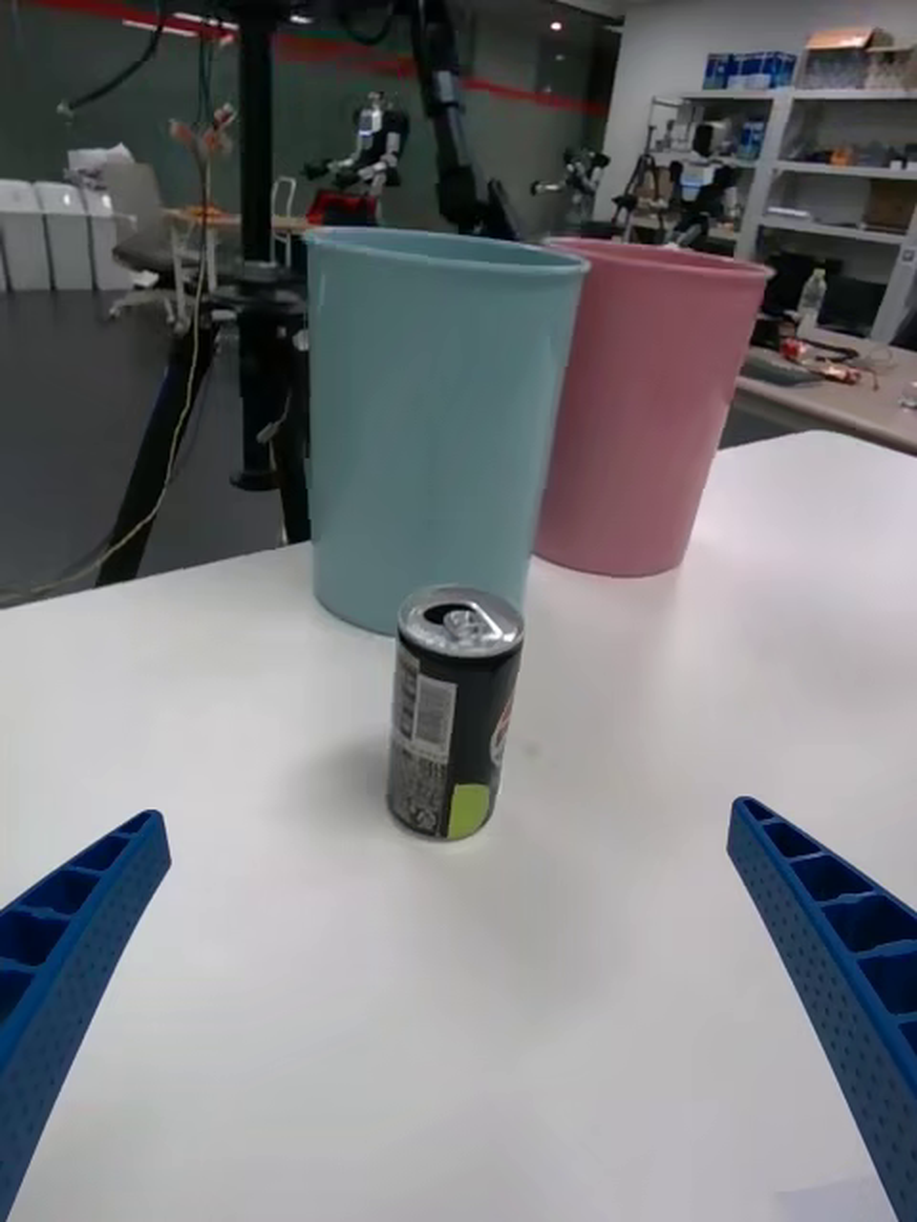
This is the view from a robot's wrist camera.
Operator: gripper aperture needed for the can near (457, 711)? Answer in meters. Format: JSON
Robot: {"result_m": 0.049}
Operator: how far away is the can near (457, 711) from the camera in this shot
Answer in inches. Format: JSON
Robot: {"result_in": 11.8}
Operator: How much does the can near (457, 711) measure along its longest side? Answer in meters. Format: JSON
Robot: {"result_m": 0.113}
